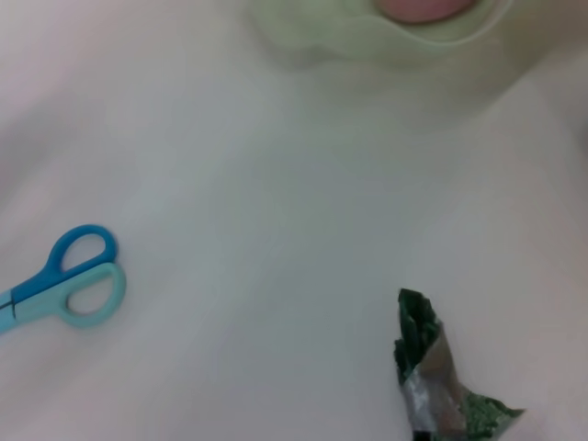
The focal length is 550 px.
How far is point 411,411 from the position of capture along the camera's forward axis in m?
0.20

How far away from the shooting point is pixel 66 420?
240 millimetres

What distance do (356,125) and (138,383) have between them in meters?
0.16

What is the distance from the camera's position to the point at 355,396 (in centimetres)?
21.6

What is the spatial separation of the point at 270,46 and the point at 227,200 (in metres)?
0.10

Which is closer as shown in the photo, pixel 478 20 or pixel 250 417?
pixel 250 417

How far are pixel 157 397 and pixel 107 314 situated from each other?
4.9cm

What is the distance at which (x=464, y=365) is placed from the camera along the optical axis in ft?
0.70

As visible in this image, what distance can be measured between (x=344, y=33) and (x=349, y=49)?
0.01 meters

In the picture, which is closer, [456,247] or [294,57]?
[456,247]

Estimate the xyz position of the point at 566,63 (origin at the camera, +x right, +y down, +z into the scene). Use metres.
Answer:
(0.127, -0.075, 0.268)

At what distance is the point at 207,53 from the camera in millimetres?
330

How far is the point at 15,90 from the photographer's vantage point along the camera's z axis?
0.35m

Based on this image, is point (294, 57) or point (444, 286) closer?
point (444, 286)

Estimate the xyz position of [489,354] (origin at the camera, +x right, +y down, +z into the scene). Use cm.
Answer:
(7.2, 5.0, 21.3)

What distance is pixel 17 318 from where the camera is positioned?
267 mm

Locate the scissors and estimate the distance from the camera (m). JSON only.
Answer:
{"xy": [63, 280], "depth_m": 0.271}

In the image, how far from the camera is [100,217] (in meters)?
0.29
